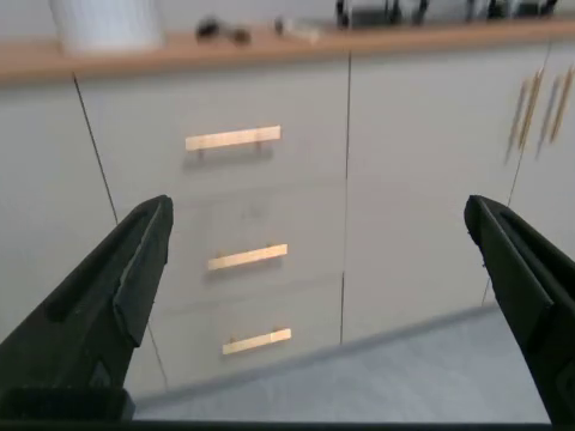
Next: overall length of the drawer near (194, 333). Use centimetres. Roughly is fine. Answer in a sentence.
Based on the photo, the length of the drawer near (194, 333) is estimated at 40 cm.
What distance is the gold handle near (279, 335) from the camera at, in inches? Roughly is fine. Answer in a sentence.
The range from the camera to the gold handle near (279, 335) is 34 in.
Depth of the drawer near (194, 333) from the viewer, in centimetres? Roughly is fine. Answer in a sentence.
The drawer near (194, 333) lies at roughly 82 cm from the camera.
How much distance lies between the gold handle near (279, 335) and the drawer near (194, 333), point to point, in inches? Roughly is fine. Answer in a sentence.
A straight line from the gold handle near (279, 335) to the drawer near (194, 333) would be 7 in long.
